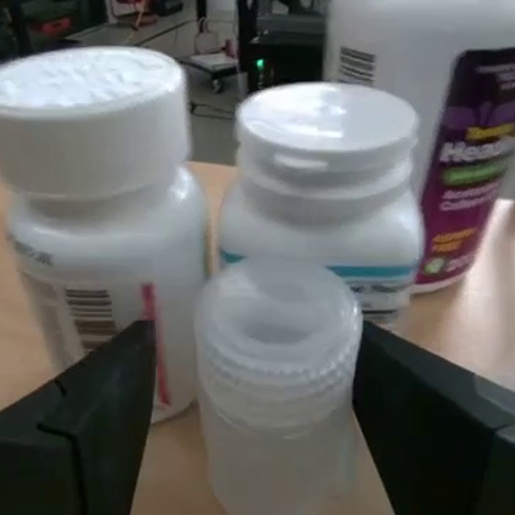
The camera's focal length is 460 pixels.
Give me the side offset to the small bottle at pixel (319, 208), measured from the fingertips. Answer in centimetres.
Approximately 1.2 centimeters right.
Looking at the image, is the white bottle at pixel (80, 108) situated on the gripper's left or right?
Easy: left.
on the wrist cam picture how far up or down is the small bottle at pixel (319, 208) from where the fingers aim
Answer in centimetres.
3.1 centimeters up.
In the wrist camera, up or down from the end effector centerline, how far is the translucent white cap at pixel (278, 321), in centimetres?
1.3 centimeters up in the tool frame.
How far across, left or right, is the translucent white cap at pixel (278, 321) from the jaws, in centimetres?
I'd say 0.2 centimeters right.
